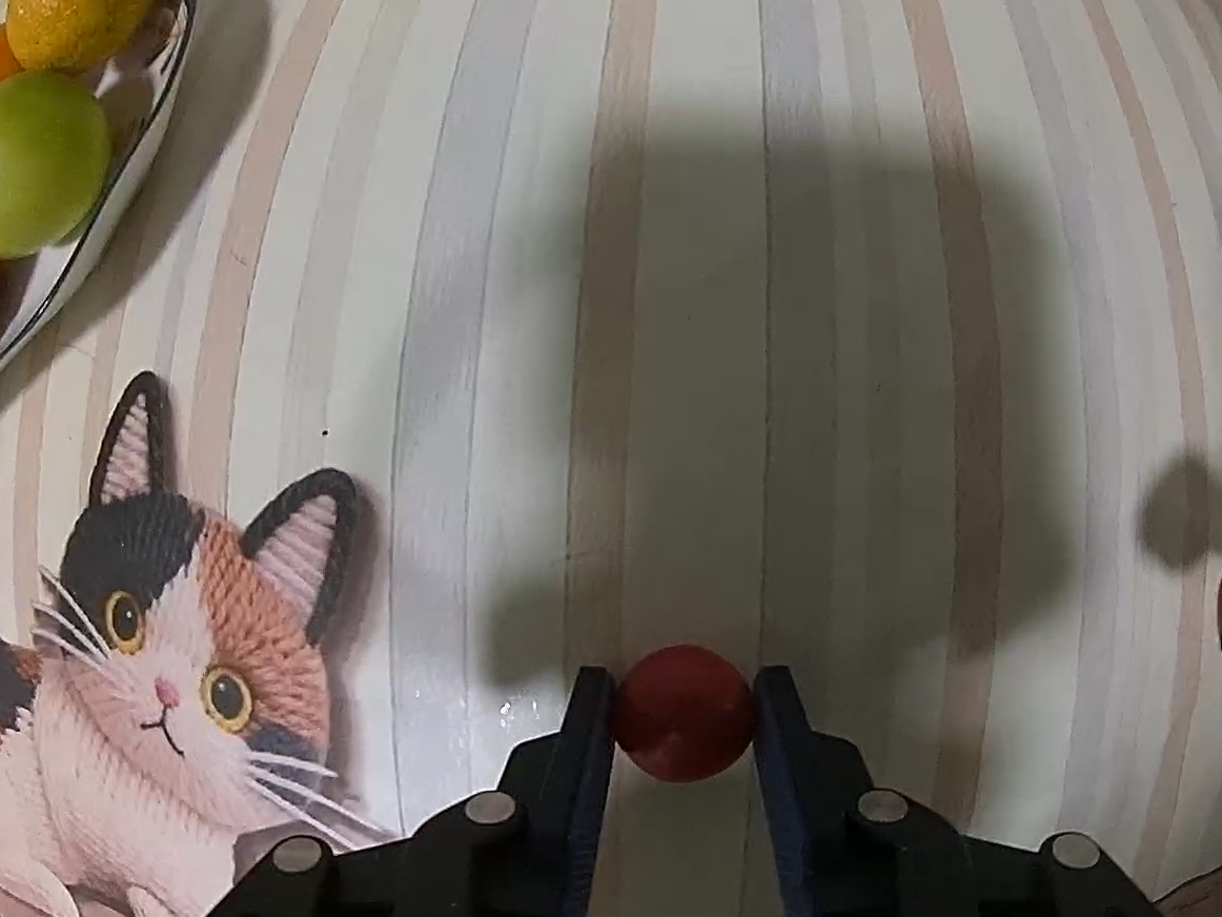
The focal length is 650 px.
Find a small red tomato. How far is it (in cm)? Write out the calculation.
Location: (685, 714)
Edges: (635, 662), (731, 764)
Apparent span = sqrt((731 - 635)^2 + (764 - 662)^2) = 140 px
Physical span ≈ 2.6 cm
Depth = focal length * physical span / apparent span = 650 * 2.6 / 140 = 12.1 cm
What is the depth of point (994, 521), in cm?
13.7
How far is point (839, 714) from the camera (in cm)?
13.3
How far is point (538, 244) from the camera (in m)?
0.130
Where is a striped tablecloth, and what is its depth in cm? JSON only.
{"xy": [728, 221], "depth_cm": 13.3}
